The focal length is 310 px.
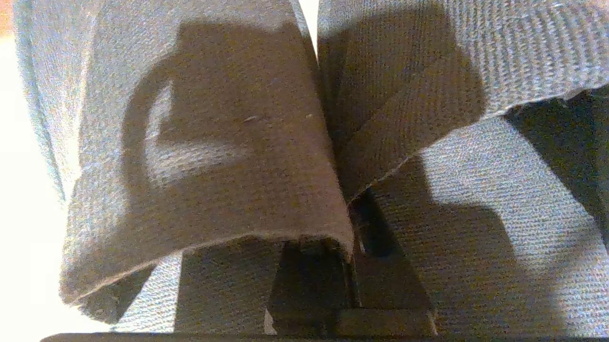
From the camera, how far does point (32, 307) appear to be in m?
0.246

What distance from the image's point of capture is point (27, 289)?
24.5cm

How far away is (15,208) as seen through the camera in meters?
0.240

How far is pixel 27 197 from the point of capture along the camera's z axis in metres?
0.239

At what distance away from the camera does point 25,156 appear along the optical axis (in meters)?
0.236
